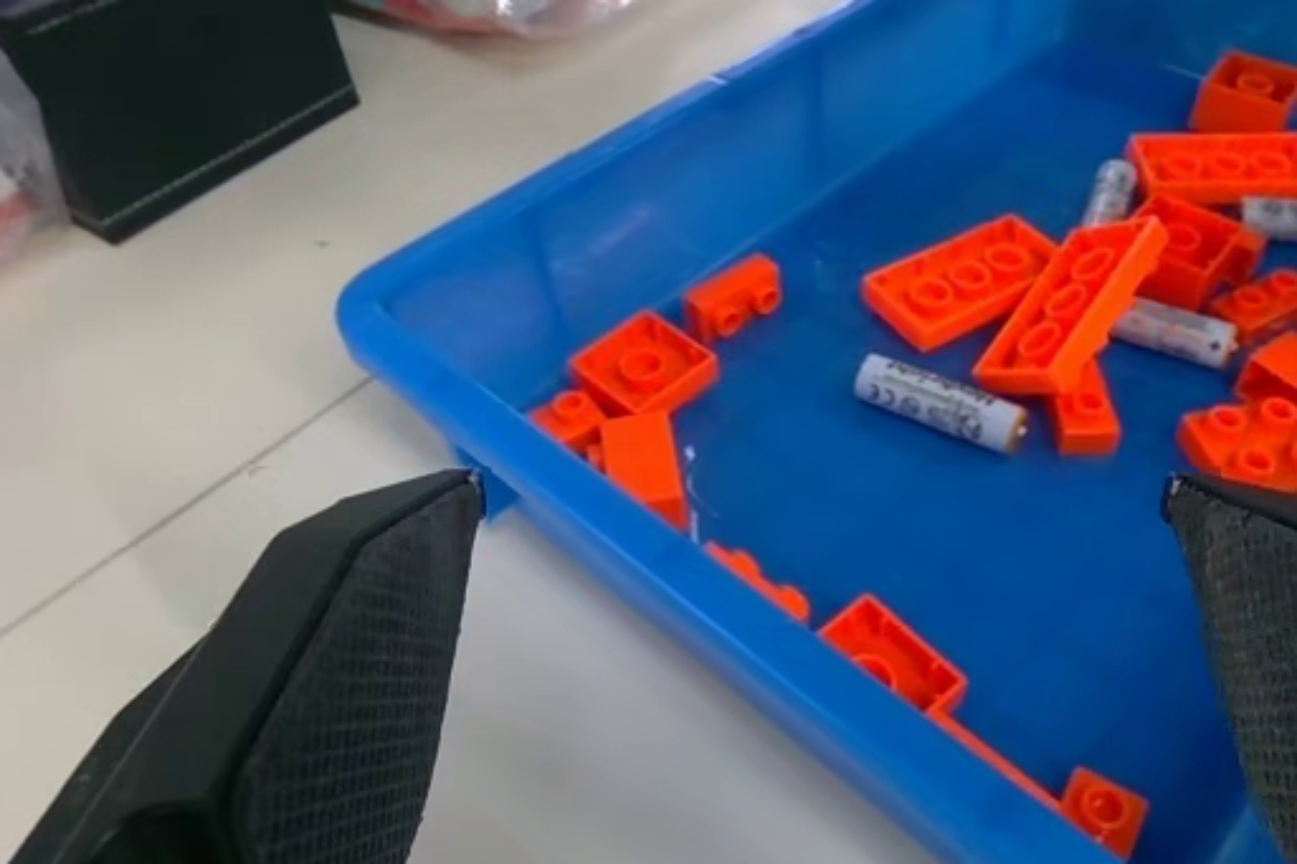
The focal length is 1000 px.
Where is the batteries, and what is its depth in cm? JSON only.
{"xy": [941, 396], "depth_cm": 25.3}
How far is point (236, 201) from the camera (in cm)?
34.9
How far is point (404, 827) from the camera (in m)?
0.079
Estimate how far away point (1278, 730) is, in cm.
8.1
